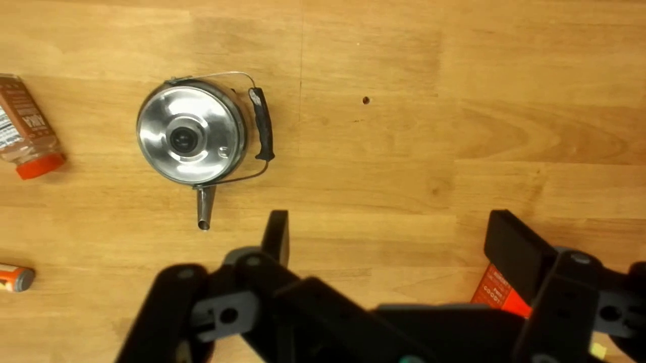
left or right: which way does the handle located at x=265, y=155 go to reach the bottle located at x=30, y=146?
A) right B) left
B) left
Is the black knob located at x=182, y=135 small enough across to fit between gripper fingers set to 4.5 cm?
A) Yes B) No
A) Yes
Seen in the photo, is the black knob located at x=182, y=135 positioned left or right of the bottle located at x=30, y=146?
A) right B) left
A) right
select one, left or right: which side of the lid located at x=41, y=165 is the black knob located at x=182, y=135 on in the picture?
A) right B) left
A) right
